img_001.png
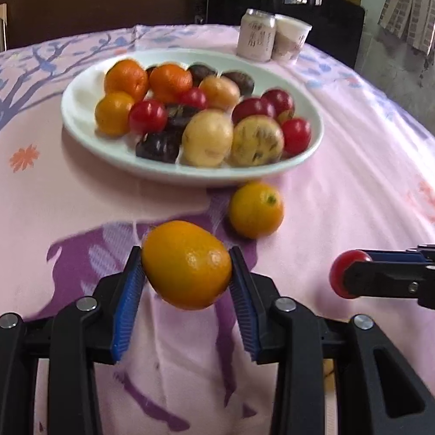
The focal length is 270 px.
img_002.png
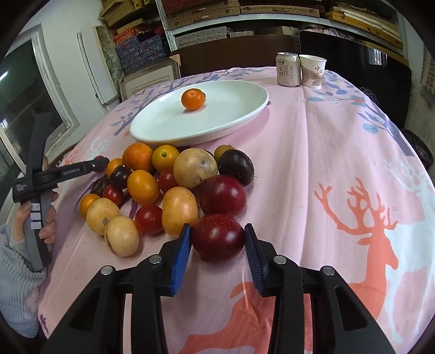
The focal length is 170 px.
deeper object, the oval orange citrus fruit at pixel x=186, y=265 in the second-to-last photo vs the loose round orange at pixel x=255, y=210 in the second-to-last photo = The loose round orange.
